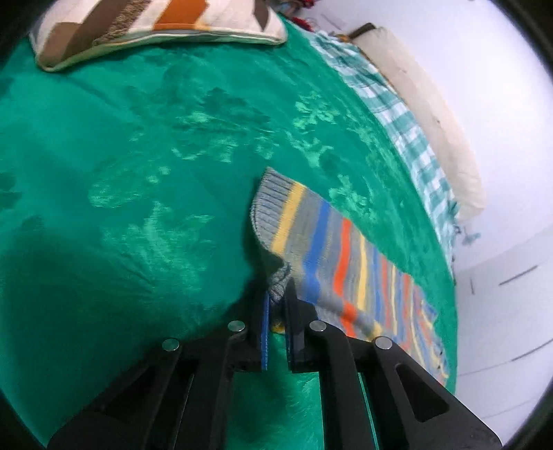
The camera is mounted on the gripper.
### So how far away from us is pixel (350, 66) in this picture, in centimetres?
93 centimetres from the camera.

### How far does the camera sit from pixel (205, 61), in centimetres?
About 15 centimetres from the camera.

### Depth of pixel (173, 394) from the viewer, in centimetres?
Roughly 4 centimetres.

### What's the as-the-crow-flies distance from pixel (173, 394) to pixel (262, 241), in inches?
That's roughly 3 inches.

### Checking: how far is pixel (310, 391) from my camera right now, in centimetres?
Around 10 centimetres.

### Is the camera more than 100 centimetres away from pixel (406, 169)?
No

